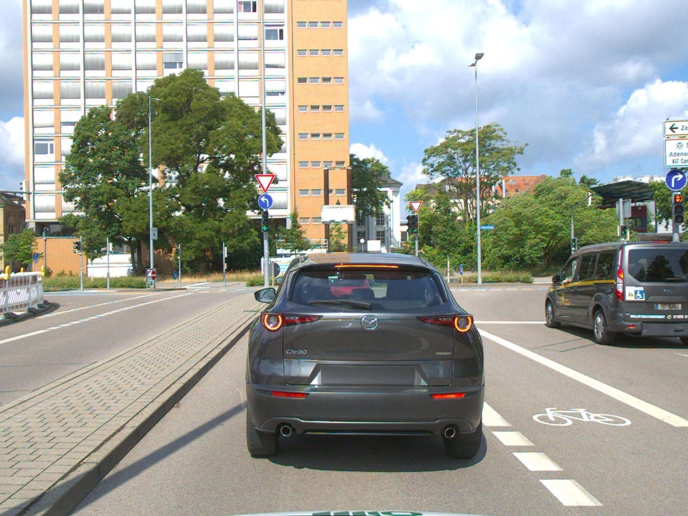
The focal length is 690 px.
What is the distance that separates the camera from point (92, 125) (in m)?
63.9

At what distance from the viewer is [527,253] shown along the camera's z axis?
57481 mm

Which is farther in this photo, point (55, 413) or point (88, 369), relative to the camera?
point (88, 369)

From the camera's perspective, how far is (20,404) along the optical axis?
21.4 ft

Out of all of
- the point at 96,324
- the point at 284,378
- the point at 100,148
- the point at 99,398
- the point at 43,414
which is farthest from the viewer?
the point at 100,148

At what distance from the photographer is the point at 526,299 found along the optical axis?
2548 cm

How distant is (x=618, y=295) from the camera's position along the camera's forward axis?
12.2m

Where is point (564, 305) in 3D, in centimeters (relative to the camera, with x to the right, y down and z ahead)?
(463, 95, 1471)

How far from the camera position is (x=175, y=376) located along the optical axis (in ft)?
26.4

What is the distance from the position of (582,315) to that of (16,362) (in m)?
10.2

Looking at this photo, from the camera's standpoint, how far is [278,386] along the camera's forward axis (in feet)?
15.5

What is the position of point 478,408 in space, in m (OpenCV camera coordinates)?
(0.91, 0.97, 4.74)

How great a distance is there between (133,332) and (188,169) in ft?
171

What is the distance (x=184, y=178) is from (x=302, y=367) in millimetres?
73204

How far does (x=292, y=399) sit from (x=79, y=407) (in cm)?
273

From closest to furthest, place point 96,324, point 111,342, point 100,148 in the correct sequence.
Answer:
point 111,342
point 96,324
point 100,148

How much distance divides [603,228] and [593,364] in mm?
53283

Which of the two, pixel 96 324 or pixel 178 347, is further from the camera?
pixel 96 324

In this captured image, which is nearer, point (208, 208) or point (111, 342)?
point (111, 342)

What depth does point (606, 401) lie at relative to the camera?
7552mm

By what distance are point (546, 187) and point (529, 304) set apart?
38.8 m

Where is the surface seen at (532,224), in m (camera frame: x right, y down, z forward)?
(15.46, -2.60, 57.39)

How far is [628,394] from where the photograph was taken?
25.9ft
